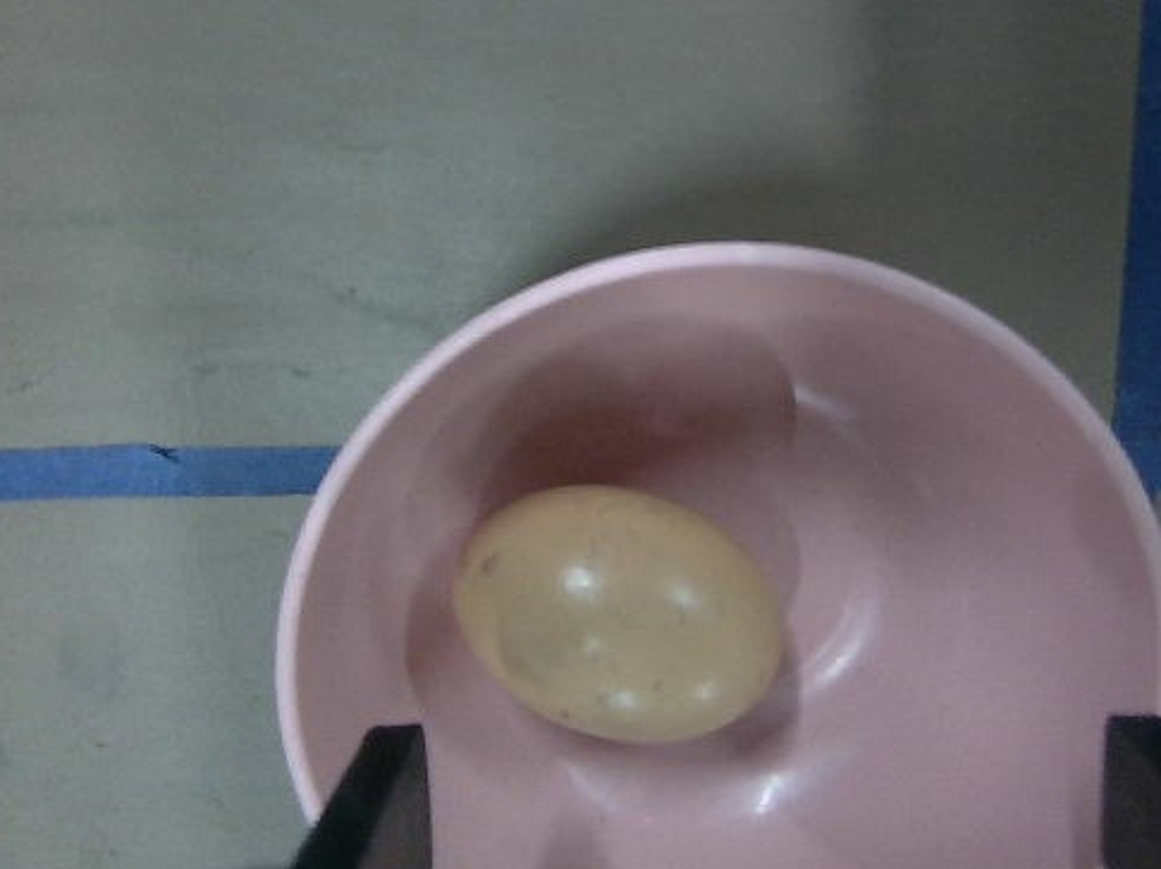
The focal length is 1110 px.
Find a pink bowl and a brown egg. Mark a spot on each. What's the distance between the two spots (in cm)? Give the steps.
Pink bowl: at (942, 512), depth ≈ 20.2 cm
Brown egg: at (624, 619), depth ≈ 18.7 cm
Gap in the image plane ≈ 6.0 cm
Depth gap = 20.2 - 18.7 = 1.5 cm
Total distance = √(gap in the image plane² + depth gap²) = √(6.0² + 1.5²) = 6.2 cm
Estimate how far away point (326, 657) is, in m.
0.174
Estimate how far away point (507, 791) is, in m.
0.203
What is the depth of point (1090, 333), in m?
0.212
